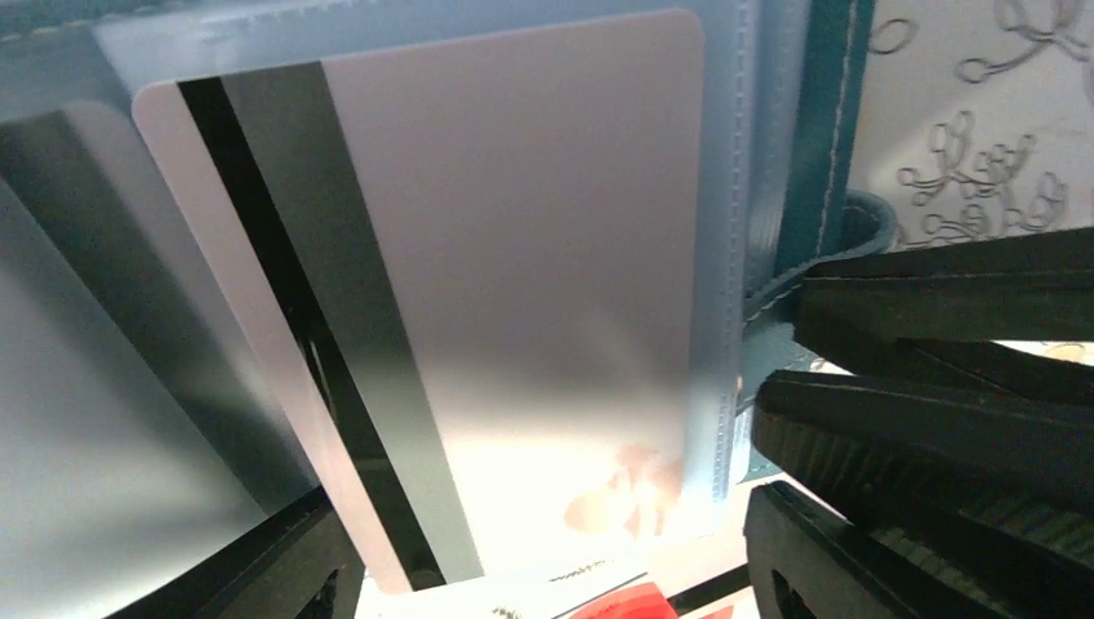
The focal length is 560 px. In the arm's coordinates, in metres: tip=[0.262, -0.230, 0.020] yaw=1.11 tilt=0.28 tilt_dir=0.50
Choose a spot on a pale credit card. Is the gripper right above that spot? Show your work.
Pale credit card: at (516, 258)
Going straight down, the gripper lands at: (560, 509)
Gap right in the picture ≈ -0.005 m
Gap up in the picture ≈ 0.051 m
Picture right, in the arm's axes = (cos(yaw), sin(yaw)) = (cos(1.11), sin(1.11)) = (0.445, 0.896)
Picture up, in the arm's axes = (-sin(yaw), cos(yaw)) = (-0.896, 0.445)
Move = gap right · picture right + gap up · picture up = -0.005 · (0.445, 0.896) + 0.051 · (-0.896, 0.445) = (-0.048, 0.018) m
New position = tip + move = (0.262, -0.230) + (-0.048, 0.018) = (0.214, -0.212) m
Length of the move = √((-0.048)² + 0.018²) = 0.051 m
Lined up (within 0.02 m)? 0.051 ≥ 0.02, so no
